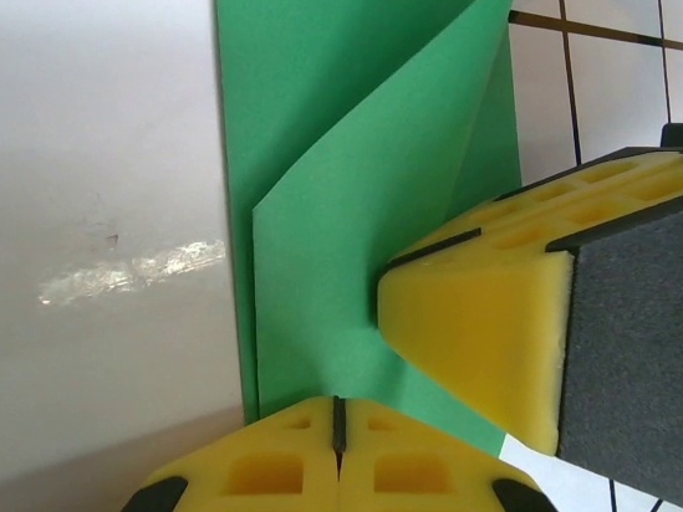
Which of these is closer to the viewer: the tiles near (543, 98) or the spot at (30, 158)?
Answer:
The spot at (30, 158)
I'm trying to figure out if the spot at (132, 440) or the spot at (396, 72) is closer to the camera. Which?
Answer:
The spot at (132, 440)
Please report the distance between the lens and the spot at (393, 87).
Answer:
100 millimetres
